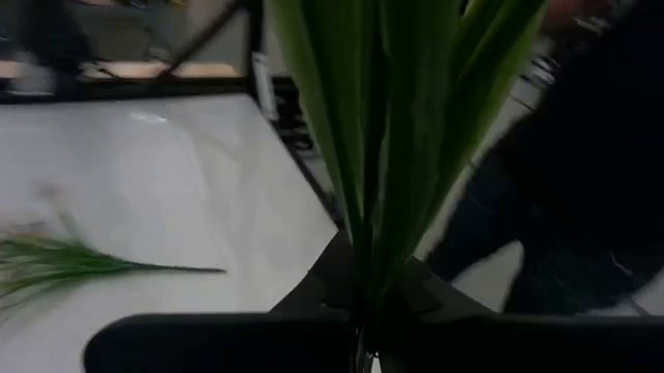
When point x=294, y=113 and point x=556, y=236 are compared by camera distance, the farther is point x=294, y=113.
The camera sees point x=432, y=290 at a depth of 6.7 centimeters.
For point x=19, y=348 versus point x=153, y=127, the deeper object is point x=153, y=127.
